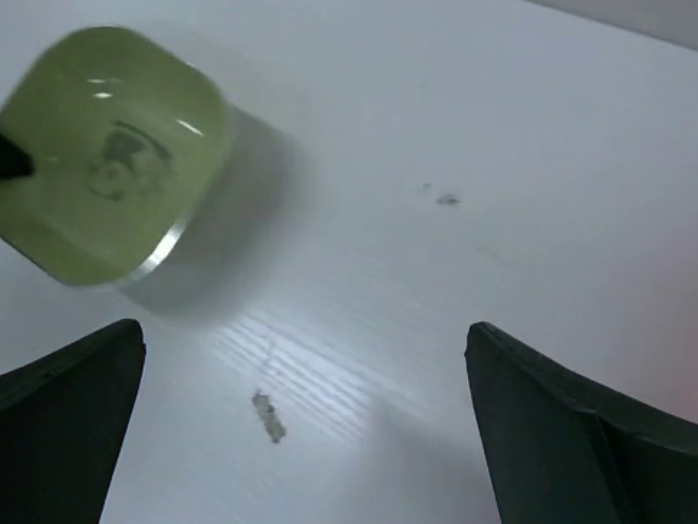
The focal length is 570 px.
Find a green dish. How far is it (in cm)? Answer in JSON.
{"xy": [121, 125], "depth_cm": 35.9}
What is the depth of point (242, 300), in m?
0.354
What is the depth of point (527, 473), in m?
0.104
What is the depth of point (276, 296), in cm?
34.9
